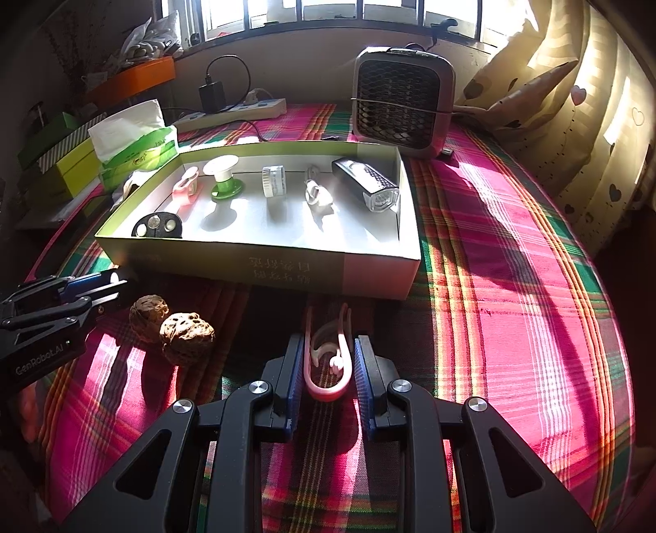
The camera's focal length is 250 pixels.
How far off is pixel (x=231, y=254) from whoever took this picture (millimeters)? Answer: It's 131 mm away.
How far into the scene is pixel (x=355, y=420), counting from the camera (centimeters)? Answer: It's 10.4 cm away.
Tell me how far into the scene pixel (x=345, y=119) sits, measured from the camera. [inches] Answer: About 14.8 in.
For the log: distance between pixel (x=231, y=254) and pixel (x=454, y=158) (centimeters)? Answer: My estimate is 30.6 cm.
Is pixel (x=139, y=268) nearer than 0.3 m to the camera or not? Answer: Yes
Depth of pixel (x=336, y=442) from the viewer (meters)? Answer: Pixel (x=336, y=442) sits about 0.097 m away.
